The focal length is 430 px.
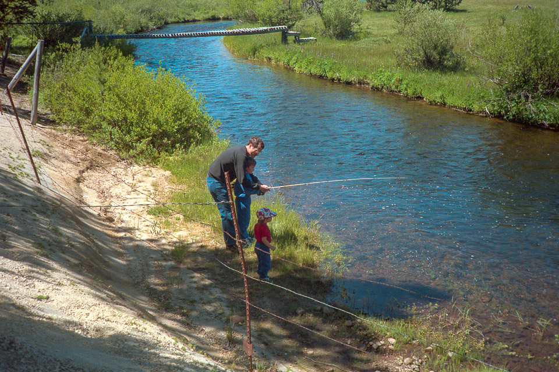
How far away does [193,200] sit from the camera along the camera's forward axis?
8.30 m

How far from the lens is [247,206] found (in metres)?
6.59

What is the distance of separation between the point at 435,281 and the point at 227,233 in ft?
11.3

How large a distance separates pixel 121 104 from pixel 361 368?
849 cm

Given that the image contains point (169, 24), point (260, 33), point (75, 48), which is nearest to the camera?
point (75, 48)

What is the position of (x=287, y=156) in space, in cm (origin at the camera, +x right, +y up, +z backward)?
(24, 89, -1288)

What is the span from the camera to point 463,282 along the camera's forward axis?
683 centimetres

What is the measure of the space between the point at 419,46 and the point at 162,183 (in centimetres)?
1605

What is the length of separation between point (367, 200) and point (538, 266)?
3.76m

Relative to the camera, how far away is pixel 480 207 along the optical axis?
380 inches

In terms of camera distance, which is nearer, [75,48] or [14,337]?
[14,337]

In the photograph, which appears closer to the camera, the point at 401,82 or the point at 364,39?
the point at 401,82

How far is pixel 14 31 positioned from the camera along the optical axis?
18141 millimetres

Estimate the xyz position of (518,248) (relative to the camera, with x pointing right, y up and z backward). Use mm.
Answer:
(4445, -1164, -7918)

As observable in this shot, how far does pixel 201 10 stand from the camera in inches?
2450

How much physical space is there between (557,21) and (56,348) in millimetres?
18358

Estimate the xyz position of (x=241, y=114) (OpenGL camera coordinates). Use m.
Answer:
(-1.49, 2.83, -16.91)

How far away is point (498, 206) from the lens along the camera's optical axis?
965 cm

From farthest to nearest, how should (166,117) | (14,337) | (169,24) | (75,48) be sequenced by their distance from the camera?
1. (169,24)
2. (75,48)
3. (166,117)
4. (14,337)

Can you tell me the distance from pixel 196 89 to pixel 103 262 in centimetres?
1616

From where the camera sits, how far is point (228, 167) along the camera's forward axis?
6.38 metres

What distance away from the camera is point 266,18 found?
36.6 m

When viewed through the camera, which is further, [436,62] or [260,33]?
[260,33]
